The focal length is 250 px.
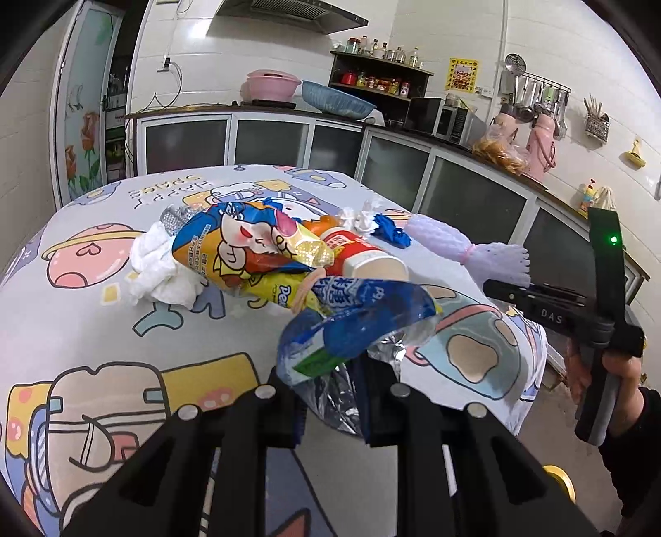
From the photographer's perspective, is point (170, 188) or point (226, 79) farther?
point (226, 79)

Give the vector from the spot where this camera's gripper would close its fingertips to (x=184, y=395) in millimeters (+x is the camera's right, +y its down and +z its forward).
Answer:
(-98, 43, 9)

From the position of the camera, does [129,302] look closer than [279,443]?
No

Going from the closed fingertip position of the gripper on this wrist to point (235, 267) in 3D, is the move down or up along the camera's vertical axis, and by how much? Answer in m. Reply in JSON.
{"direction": "up", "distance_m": 0.042}

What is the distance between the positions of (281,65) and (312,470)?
212.6 cm

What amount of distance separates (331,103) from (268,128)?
0.458 m

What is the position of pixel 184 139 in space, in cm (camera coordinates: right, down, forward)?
(-72.1, -69.7, 95.7)

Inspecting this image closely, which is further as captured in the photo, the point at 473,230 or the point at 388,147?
the point at 388,147

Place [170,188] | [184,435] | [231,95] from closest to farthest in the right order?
[184,435] → [170,188] → [231,95]

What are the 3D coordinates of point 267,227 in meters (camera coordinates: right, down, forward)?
(-0.036, -0.031, 0.142)

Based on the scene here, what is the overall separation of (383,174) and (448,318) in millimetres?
1418

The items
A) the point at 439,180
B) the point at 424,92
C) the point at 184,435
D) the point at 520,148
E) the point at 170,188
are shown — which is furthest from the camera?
the point at 424,92

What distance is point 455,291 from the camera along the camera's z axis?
319 mm

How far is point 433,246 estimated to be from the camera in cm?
25.6

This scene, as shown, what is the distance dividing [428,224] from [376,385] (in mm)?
224

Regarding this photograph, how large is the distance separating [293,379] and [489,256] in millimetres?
236

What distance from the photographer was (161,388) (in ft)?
0.451

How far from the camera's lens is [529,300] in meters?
0.157

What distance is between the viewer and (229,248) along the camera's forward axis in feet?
0.420

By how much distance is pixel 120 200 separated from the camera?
347 millimetres

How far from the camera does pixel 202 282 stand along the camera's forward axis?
0.234 m

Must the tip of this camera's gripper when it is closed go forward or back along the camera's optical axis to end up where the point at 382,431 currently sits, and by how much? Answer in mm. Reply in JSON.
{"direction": "back", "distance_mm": 67}

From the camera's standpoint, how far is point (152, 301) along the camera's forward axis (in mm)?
198

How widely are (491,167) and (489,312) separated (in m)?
0.963

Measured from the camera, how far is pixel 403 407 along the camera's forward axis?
0.068 m

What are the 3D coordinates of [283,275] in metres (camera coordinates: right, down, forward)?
(-0.025, -0.003, 0.133)

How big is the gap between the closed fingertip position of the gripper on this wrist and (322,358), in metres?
0.055
